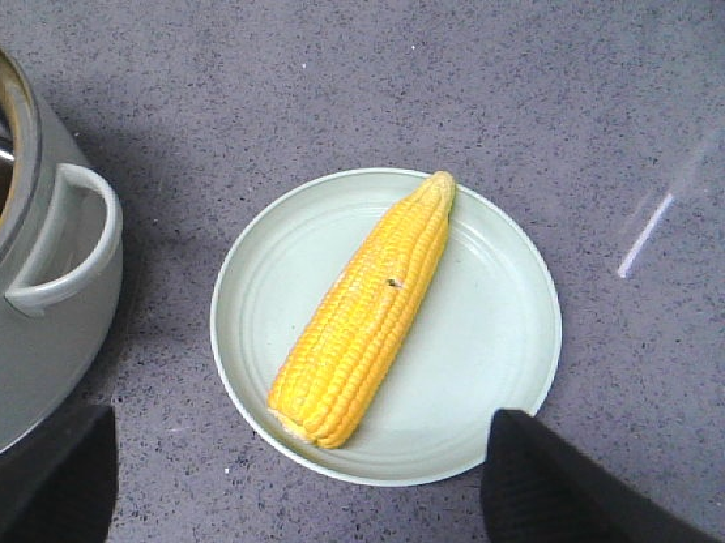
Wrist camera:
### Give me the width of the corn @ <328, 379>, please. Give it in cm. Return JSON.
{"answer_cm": 5}

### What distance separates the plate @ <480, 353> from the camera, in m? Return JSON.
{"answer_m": 0.37}

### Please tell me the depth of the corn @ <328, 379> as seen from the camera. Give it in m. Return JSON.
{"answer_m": 0.33}

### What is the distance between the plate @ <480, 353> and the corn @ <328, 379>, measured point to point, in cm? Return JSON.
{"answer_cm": 10}

